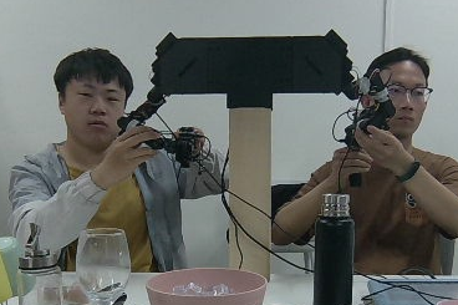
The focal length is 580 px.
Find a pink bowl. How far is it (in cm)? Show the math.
Pixel: (239, 300)
Edge pixels: (147, 290), (264, 290)
Size in the image = 264 − 147 = 117 px
Actual size ≈ 17.8 cm
Distance = focal length × actual size / size in the image = 580 × 17.8 / 117 = 88.2 cm
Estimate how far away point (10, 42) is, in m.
2.525
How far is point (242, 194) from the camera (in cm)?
129.4
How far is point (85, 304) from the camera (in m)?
1.032
